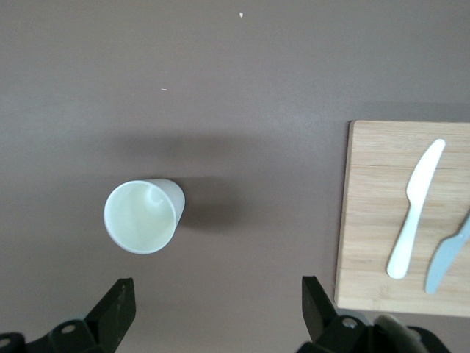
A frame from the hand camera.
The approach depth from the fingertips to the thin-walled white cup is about 7.3 inches.
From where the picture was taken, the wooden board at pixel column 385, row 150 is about 12.9 inches away.
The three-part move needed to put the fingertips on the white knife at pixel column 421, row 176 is 9.0 inches to the right, 1.6 inches up and 6.6 inches forward.
